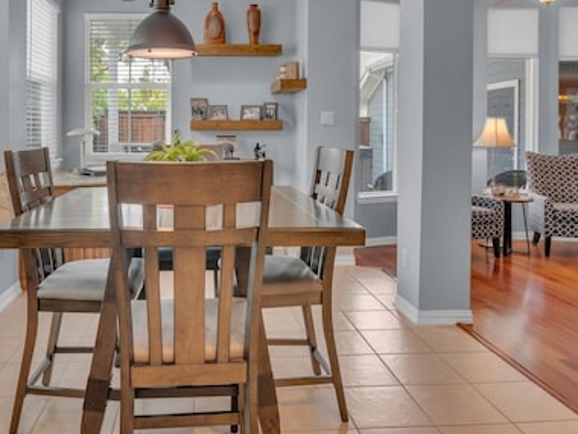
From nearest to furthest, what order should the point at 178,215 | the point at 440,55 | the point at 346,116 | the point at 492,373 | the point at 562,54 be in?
the point at 178,215 → the point at 492,373 → the point at 440,55 → the point at 346,116 → the point at 562,54

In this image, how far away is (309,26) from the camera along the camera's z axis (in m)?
5.22

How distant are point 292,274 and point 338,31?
341 cm

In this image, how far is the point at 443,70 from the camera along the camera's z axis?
3.68m

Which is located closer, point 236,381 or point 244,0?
point 236,381

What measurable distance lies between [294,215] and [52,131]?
149 inches

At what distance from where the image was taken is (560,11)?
666cm

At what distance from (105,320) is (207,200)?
0.76 meters

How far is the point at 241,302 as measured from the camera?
6.46ft

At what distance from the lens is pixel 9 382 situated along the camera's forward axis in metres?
2.65

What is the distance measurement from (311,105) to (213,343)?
152 inches

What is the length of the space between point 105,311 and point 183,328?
1.68ft

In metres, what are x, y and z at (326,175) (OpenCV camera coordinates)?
(0.17, -0.20, 2.92)

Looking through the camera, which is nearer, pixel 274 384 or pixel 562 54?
pixel 274 384

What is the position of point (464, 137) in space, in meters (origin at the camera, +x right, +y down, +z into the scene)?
(1.04, -0.48, 3.74)

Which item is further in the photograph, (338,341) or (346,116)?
(346,116)

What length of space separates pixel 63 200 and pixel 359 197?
3.88m

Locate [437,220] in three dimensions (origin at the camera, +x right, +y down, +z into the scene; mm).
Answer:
(886, 15, 3776)

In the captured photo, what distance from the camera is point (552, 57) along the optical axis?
6.68 meters

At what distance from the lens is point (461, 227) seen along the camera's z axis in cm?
381

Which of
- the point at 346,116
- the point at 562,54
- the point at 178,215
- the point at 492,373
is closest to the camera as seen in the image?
the point at 178,215

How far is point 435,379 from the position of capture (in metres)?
2.90

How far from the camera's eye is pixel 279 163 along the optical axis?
19.1 ft
